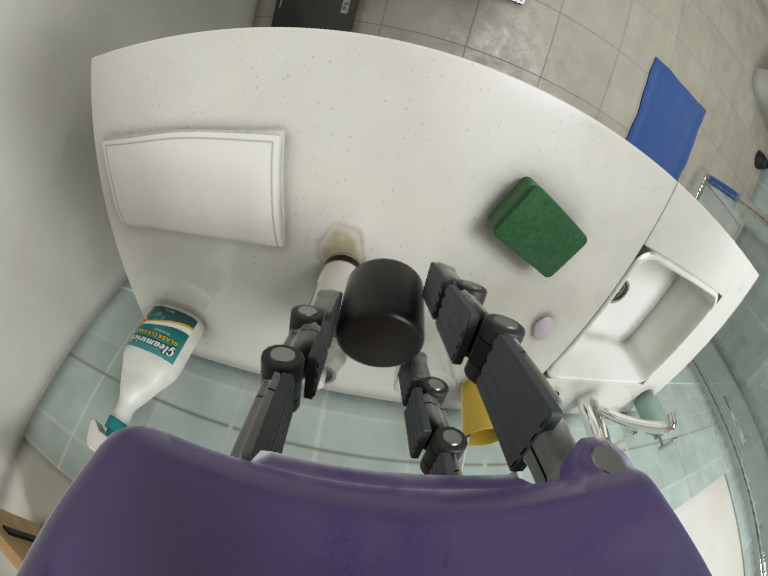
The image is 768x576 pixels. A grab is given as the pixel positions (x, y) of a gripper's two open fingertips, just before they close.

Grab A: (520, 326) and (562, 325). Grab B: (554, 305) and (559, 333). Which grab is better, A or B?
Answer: A

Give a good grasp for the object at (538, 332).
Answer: [[525, 327], [557, 325]]

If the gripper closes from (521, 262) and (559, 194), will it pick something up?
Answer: Yes

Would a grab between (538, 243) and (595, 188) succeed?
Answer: No

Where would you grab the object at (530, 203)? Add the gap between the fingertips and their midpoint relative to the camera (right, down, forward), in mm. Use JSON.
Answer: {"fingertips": [[508, 252], [563, 196]], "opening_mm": 86, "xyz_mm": [158, -66, 275]}

